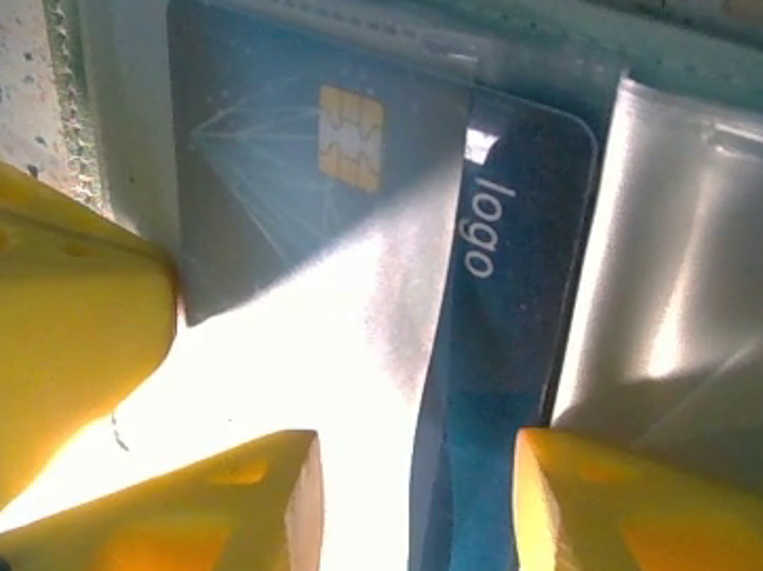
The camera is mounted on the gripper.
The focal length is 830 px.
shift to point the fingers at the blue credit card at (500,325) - Right 8 mm, up 19 mm.
